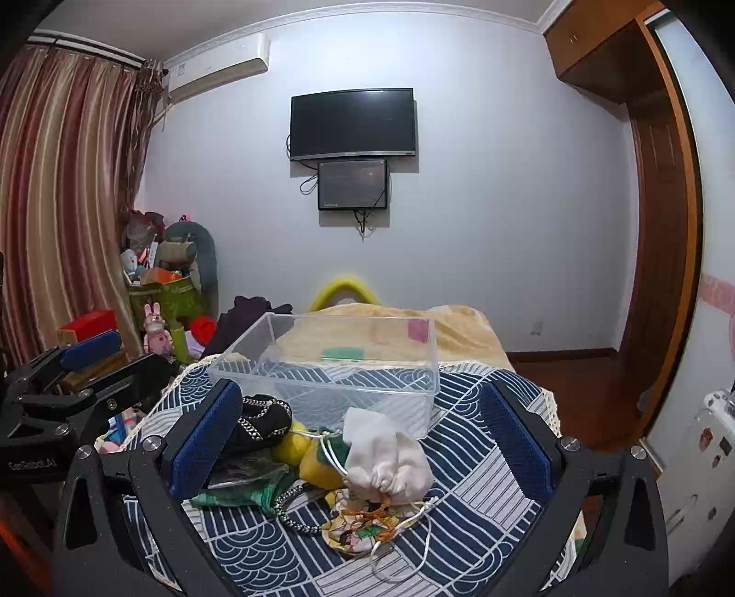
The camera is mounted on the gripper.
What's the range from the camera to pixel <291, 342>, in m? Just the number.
0.440
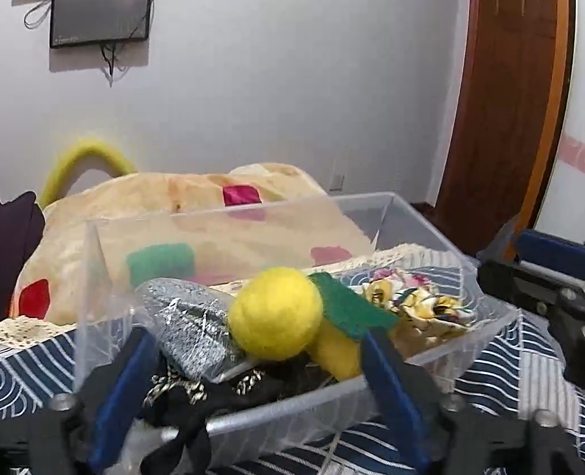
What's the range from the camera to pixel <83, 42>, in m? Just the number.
0.976
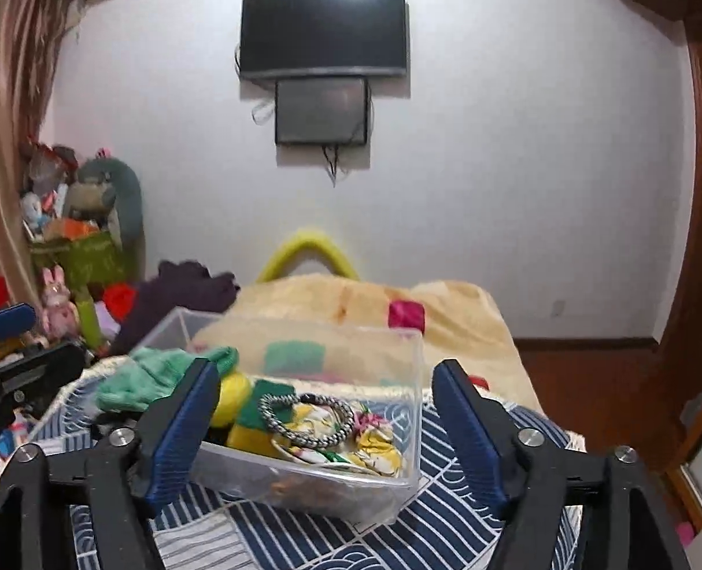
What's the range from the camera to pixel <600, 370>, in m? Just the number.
1.553
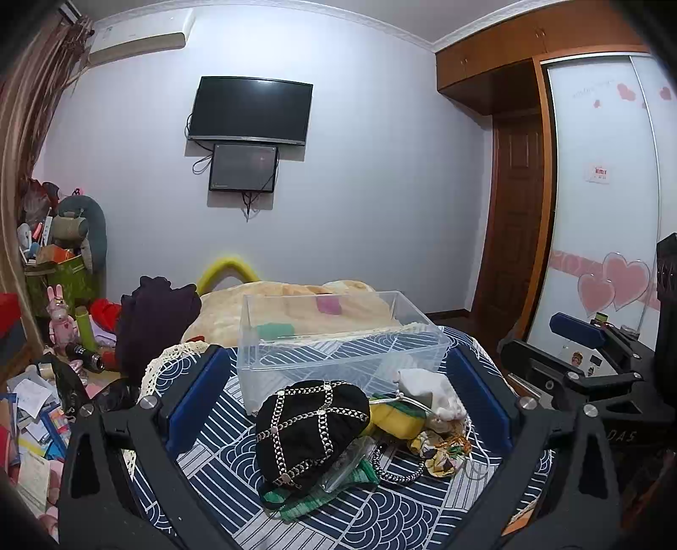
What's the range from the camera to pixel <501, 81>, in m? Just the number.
1.211
